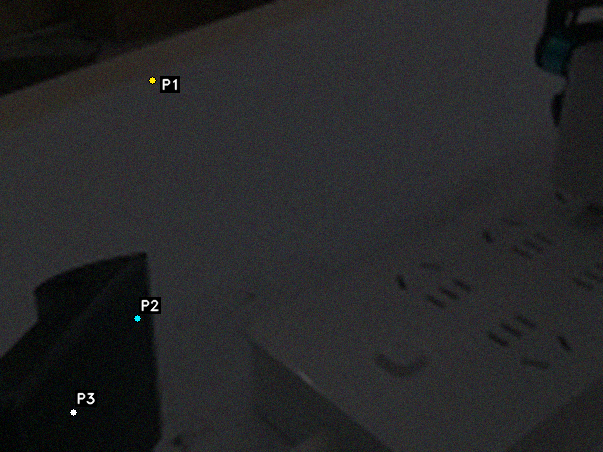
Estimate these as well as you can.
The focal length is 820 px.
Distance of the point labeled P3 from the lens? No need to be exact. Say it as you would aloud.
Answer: Three inches
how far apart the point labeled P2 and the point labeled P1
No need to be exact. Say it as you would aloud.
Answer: Sixteen inches
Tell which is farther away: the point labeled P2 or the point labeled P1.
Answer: The point labeled P1
